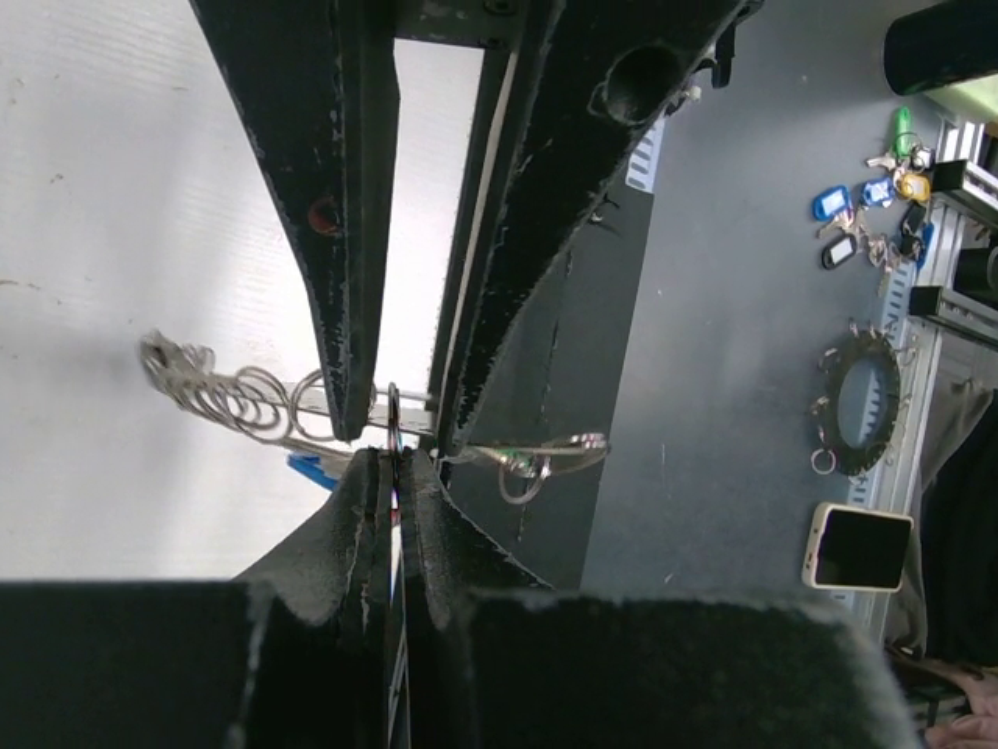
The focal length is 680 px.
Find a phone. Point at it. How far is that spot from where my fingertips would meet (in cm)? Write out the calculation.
Where the fingertips would meet: at (397, 464), depth ≈ 14.9 cm
Phone: at (856, 537), depth ≈ 64.7 cm
Ahead = object depth − fingertip depth = 64.7 − 14.9 = 49.8 cm
Right of the fingertips ≈ 43.8 cm
Down from the fingertips ≈ 13.3 cm
Total distance = √(ahead² + right² + down²) = √(49.8² + 43.8² + 13.3²) = 67.6 cm
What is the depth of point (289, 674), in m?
0.04
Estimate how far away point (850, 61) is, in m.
0.59
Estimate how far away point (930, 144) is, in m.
0.66
